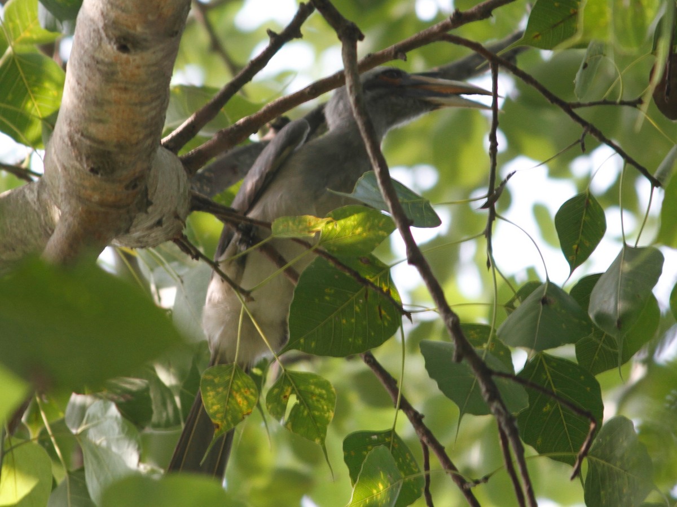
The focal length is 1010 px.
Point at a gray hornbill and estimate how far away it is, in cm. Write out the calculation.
Pixel: (287, 196)
Edges: (172, 470), (388, 67)
Span in pixels = √((388 − 172)² + (470 − 67)²) = 457 px
Physical span ≈ 43.0 cm
Distance from the camera = focal length × physical span ÷ span in pixels = 1010 × 43.0 ÷ 457 = 95.0 cm
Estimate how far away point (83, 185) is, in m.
0.630
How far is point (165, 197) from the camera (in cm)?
67.6
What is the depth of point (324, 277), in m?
0.619
